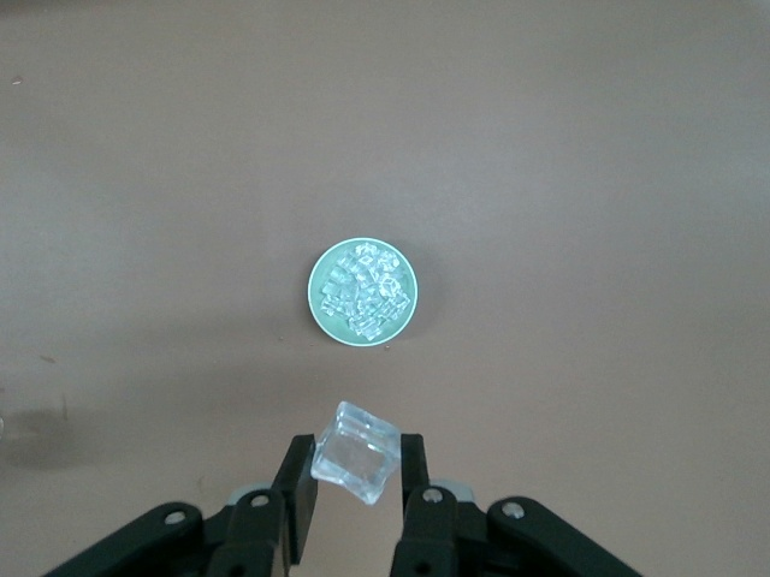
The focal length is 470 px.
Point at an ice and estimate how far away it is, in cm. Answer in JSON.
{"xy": [356, 457], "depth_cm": 17.0}
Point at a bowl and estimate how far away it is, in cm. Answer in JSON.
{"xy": [335, 327], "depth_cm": 59.1}
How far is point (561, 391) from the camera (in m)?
0.651
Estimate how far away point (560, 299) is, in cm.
63.9
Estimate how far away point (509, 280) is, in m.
0.634
